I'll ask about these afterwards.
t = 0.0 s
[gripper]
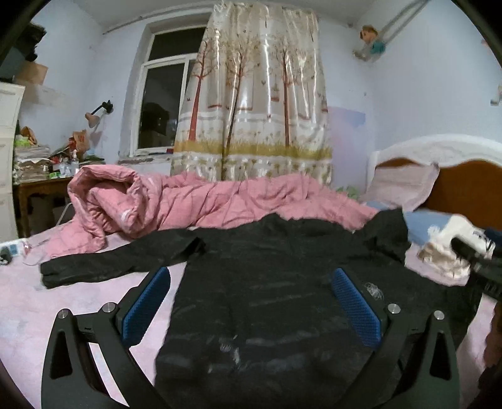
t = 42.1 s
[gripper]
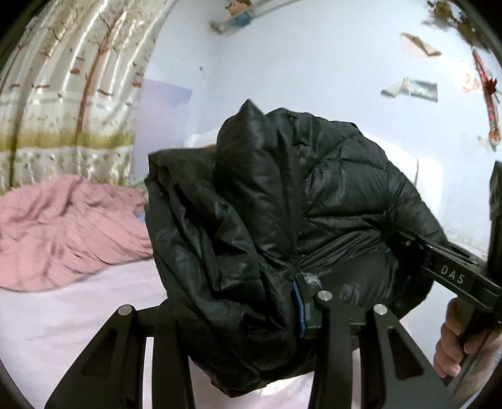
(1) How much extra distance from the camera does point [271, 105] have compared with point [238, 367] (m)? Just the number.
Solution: 0.827
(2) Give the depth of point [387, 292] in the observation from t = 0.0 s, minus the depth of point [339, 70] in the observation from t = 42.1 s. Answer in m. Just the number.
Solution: -0.359
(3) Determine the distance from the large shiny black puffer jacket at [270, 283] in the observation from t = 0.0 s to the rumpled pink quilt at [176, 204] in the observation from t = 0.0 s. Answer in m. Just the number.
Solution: 0.490
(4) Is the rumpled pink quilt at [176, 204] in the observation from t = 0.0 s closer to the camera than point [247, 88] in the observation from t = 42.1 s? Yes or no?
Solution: yes
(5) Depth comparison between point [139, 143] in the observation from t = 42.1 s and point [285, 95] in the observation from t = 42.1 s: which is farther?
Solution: point [139, 143] in the observation from t = 42.1 s
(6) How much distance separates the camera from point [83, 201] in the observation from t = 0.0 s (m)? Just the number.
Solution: 0.467
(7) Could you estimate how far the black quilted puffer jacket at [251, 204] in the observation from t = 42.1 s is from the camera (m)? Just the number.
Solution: 0.084
